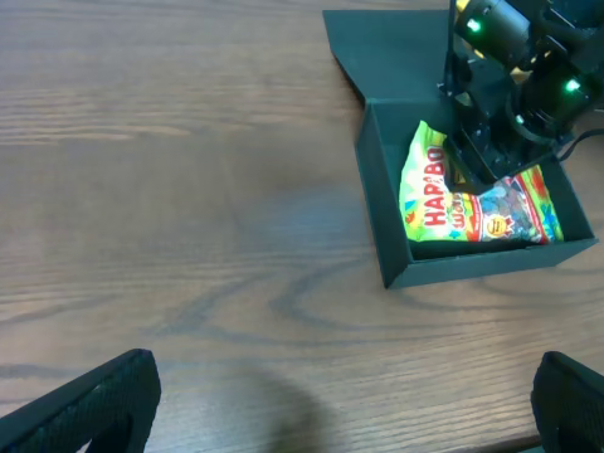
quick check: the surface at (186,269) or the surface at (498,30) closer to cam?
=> the surface at (498,30)
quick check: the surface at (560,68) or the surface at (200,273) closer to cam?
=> the surface at (560,68)
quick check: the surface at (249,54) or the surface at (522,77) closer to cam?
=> the surface at (522,77)
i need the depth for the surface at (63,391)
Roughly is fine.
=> about 75 mm
